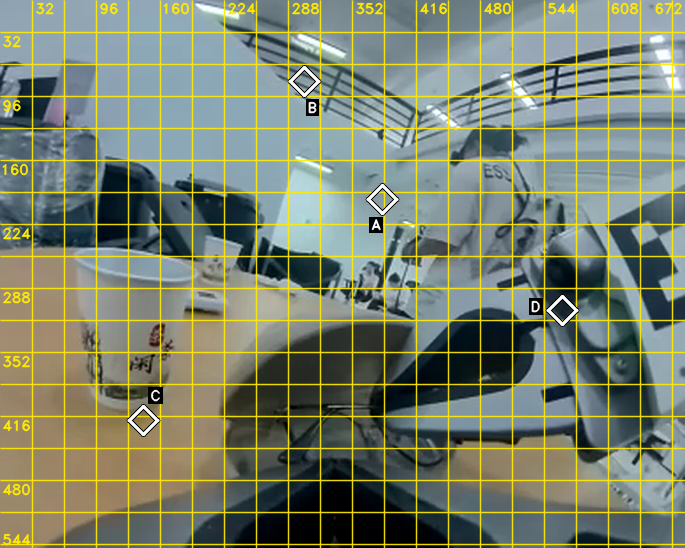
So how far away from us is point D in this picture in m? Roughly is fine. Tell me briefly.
0.1 metres, roughly.
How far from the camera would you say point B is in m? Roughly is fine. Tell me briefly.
The camera is 3.8 metres from point B.
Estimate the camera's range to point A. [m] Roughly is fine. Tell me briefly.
That's 5.4 metres.
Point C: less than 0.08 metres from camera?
Nope
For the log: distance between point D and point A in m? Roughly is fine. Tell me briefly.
Around 5.5 metres.
